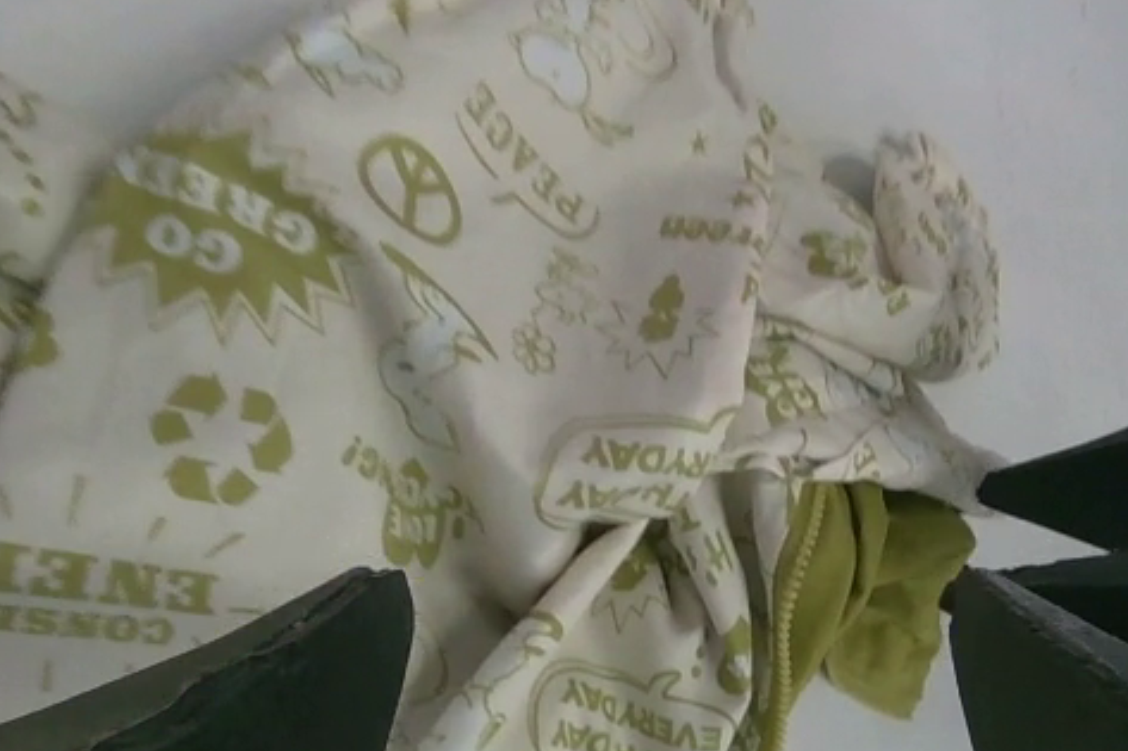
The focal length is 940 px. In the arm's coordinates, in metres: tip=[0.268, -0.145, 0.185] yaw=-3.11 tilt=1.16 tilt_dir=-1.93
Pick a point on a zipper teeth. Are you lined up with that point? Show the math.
Zipper teeth: at (785, 604)
Where the gripper would land if lowered vertically: (310, 590)
Gap right in the picture ≈ 0.114 m
Gap up in the picture ≈ -0.004 m
Picture right, in the arm's axes = (cos(yaw), sin(yaw)) = (cos(-3.11), sin(-3.11)) = (-1.000, -0.032)
Picture up, in the arm's axes = (-sin(yaw), cos(yaw)) = (0.032, -1.000)
Move = gap right * picture right + gap up * picture up = 0.114 * (-1.000, -0.032) + (-0.004) * (0.032, -1.000) = (-0.114, 0.000) m
New position = tip + move = (0.268, -0.145) + (-0.114, 0.000) = (0.154, -0.145) m
Distance to move = sqrt((-0.114)^2 + 0.000^2) = 0.114 m
Lined up (within 0.02 m)? 0.114 >= 0.02, so no
